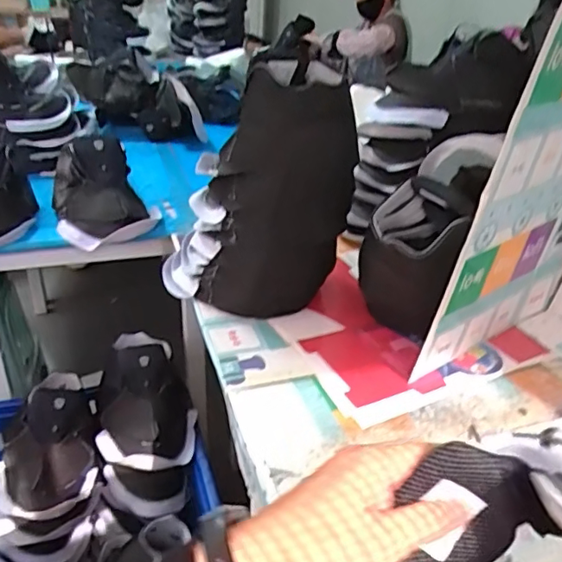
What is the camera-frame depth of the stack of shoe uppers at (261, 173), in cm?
80.3
